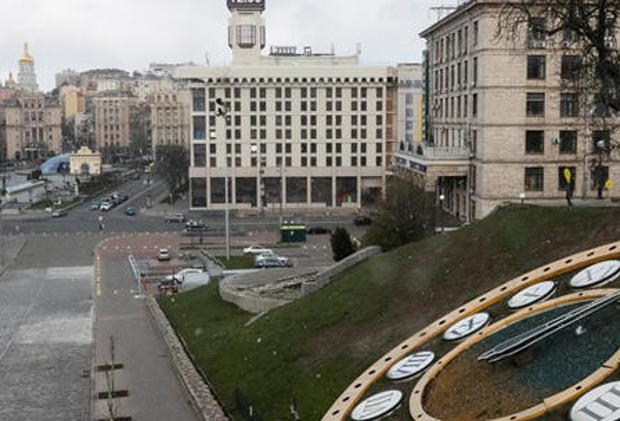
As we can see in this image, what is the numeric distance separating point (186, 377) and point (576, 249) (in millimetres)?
16154

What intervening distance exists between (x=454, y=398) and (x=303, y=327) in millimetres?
12645

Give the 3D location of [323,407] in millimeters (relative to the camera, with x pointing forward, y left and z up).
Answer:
(24592, -389, -5875)

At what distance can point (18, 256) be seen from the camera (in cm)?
7433

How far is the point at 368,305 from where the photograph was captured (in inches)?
1252

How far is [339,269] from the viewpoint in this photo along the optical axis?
133ft

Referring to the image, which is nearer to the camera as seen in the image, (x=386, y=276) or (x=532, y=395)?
(x=532, y=395)

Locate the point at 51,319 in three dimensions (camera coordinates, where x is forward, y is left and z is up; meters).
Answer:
(47.82, 15.06, -6.34)

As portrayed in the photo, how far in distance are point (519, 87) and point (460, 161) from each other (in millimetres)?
8530

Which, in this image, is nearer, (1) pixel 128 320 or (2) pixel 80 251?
(1) pixel 128 320

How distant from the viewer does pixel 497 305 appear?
2538cm

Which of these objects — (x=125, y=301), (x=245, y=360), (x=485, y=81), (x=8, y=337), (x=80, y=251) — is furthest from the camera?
(x=80, y=251)

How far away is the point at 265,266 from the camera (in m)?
64.4

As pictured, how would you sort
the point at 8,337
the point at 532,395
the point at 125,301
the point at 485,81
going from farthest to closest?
the point at 485,81
the point at 125,301
the point at 8,337
the point at 532,395

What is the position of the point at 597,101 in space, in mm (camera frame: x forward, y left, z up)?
(29265, -10035, 3795)

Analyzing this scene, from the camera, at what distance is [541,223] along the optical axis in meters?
29.8

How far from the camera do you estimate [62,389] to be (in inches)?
1312

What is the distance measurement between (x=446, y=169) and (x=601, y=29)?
1759 inches

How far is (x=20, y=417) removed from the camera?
29.7m

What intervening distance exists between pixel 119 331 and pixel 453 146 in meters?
42.8

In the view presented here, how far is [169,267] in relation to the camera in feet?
217

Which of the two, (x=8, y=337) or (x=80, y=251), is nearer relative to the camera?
(x=8, y=337)

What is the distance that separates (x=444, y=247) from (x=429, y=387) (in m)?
12.8
